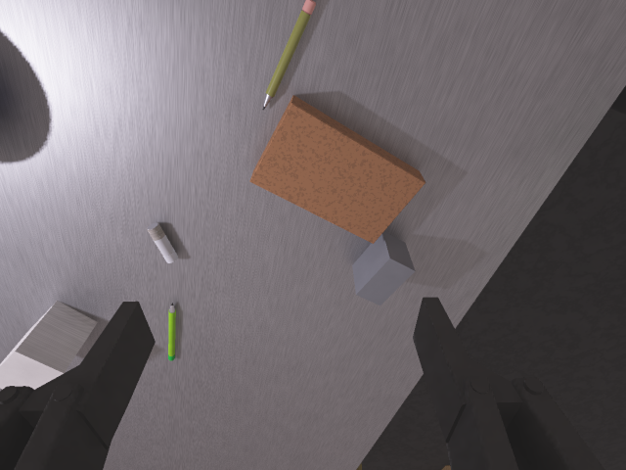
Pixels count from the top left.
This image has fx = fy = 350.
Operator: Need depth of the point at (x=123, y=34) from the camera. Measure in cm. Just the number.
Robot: 28.9
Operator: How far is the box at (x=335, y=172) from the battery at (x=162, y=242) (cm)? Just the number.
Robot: 21.6
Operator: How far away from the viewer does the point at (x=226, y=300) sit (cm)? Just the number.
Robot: 46.9
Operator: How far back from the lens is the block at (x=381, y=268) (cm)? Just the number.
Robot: 36.7
